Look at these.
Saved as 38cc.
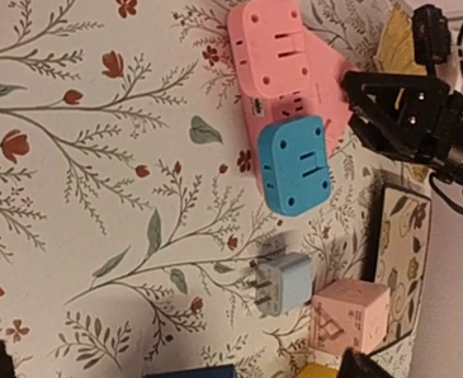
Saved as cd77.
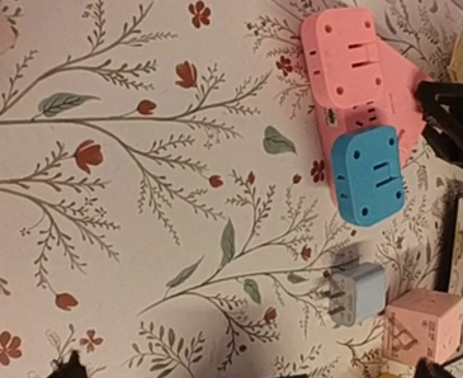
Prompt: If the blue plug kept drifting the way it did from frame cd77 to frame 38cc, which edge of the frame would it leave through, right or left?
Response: left

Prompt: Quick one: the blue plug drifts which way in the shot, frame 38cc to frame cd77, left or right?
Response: right

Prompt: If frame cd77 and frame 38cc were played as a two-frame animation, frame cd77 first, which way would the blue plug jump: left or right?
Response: left

